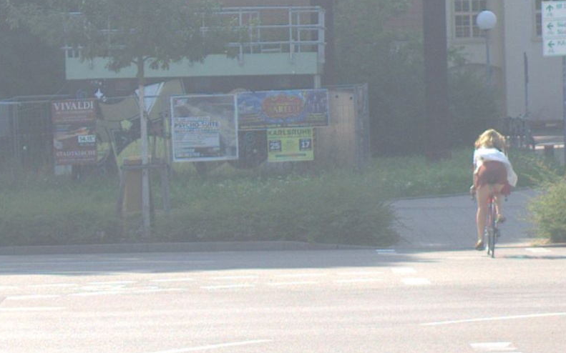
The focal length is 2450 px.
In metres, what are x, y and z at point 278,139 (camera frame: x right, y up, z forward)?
(-0.09, 0.69, 46.01)

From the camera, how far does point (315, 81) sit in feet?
151

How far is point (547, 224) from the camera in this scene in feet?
121

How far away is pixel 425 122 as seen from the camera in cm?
5563

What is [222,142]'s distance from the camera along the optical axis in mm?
44995

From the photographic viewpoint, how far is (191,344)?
1623 cm

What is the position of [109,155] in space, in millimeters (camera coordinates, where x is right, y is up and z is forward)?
(-3212, 382, 45354)

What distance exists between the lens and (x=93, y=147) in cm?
4543

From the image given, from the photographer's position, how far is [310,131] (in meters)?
45.2

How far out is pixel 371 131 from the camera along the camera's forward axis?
152 ft

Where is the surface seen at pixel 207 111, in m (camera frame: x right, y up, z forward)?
(-1.39, 1.18, 45.00)

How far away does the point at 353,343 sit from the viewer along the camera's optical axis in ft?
51.8
